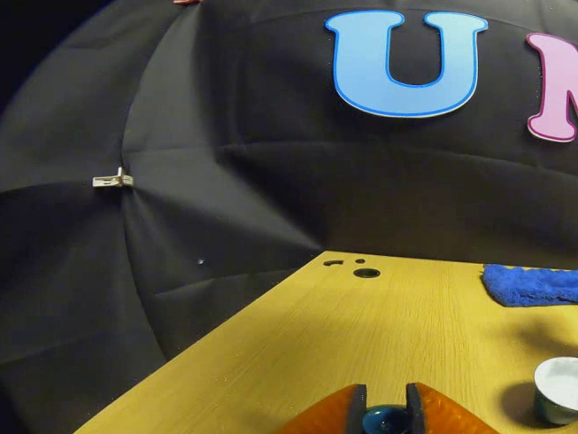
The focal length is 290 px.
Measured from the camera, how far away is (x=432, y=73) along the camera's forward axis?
44.6 cm

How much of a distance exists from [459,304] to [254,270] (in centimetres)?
50.4

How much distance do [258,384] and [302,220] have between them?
49.5 centimetres

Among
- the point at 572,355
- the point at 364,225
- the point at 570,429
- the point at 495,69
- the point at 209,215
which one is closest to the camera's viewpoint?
the point at 570,429

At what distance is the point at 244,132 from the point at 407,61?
1.317 feet

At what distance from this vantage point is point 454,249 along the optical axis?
54.5 centimetres

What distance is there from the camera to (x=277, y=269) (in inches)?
28.44

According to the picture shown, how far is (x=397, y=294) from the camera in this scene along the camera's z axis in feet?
1.414

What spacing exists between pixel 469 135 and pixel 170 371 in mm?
643

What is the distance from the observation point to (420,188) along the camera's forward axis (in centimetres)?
53.9

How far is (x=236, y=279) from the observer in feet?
2.340

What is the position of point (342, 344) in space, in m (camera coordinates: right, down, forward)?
(0.056, 0.169, 0.295)

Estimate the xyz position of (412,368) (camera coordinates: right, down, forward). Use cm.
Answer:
(11.9, 17.7, 23.0)

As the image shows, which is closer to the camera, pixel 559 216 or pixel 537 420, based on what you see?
pixel 537 420

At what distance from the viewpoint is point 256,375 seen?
0.246 m

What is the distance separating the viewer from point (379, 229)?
0.614 metres

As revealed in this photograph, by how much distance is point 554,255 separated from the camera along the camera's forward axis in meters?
0.423

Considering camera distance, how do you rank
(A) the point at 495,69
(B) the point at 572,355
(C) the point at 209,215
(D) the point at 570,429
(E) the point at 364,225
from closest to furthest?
(D) the point at 570,429 < (B) the point at 572,355 < (A) the point at 495,69 < (E) the point at 364,225 < (C) the point at 209,215

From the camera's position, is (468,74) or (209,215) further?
(209,215)

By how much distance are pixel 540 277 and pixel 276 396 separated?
1.663ft

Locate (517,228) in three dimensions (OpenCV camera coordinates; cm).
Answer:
(47.7, 1.1, 45.8)

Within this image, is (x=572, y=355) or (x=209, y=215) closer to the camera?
(x=572, y=355)

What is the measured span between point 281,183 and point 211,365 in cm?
49.1
